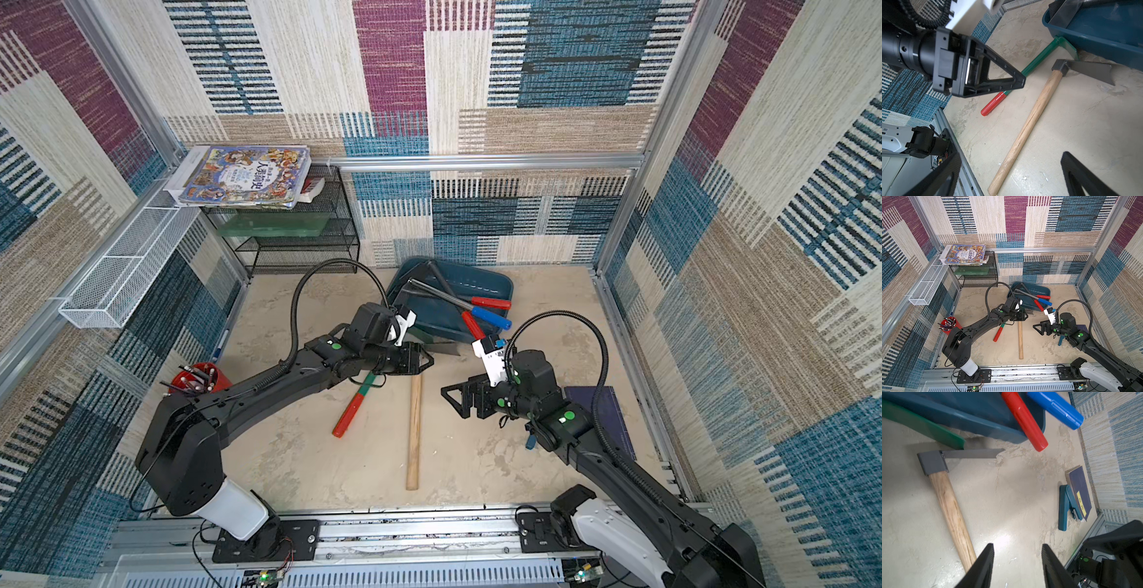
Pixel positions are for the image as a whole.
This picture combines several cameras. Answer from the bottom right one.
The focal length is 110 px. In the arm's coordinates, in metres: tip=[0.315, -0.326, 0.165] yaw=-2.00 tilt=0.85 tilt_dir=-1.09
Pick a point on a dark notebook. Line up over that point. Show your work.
Dark notebook: pixel (1079, 492)
Where the gripper would land: (975, 525)
Offset right in the picture ≈ 0.387 m
Offset up in the picture ≈ 0.088 m
Picture right, in the arm's axes = (cos(yaw), sin(yaw)) = (cos(-2.00), sin(-2.00)) = (-0.416, -0.909)
Picture up, in the arm's axes = (-sin(yaw), cos(yaw)) = (0.909, -0.416)
Move = offset right * picture right + offset up * picture up = 0.387 * (-0.416, -0.909) + 0.088 * (0.909, -0.416) = (-0.081, -0.388) m
Target = tip + move = (0.315, -0.326) + (-0.081, -0.388) = (0.234, -0.714) m
Distance to move = sqrt((-0.081)^2 + (-0.388)^2) = 0.396 m
Lined up before the move (within 0.02 m)? 0.396 >= 0.02, so no
